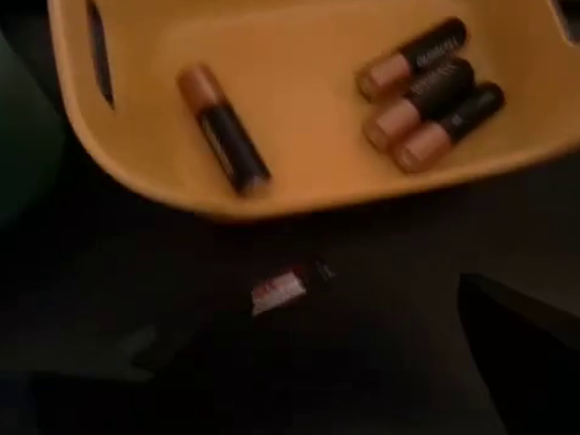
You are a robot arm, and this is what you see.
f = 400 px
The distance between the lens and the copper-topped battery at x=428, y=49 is 6.1 inches.
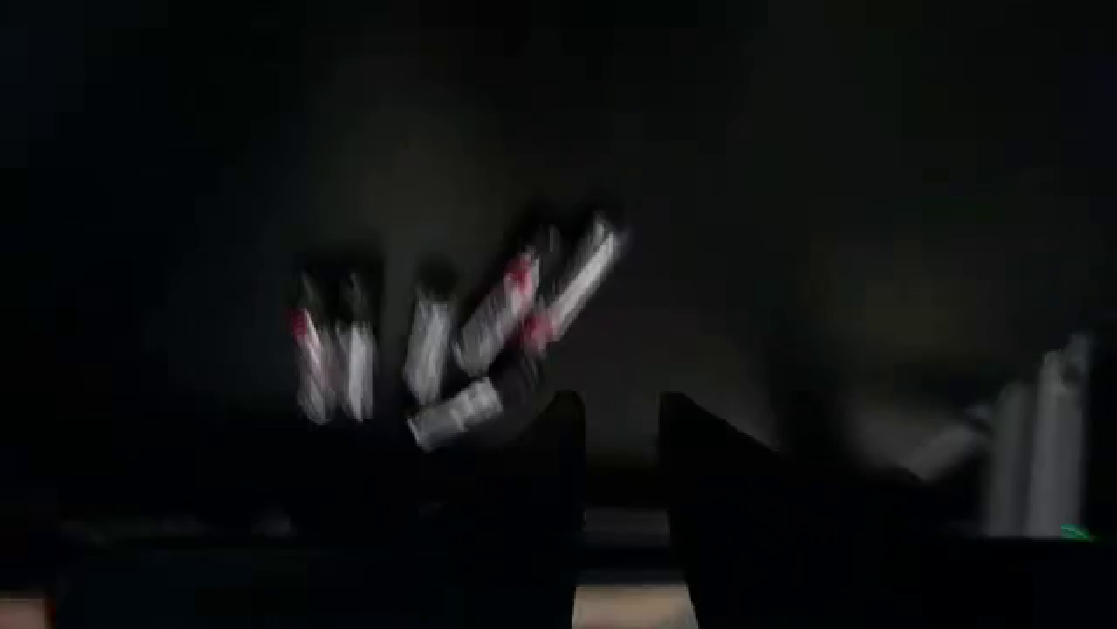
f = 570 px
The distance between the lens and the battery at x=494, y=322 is 5.7 inches.
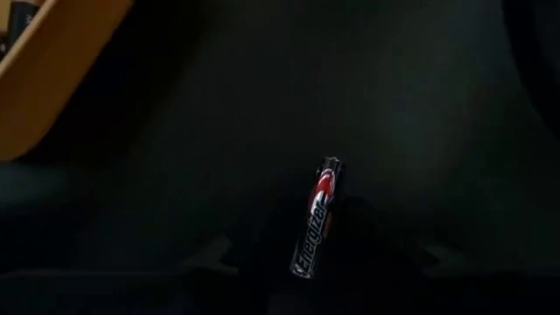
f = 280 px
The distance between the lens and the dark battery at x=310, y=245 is 3.8 inches.
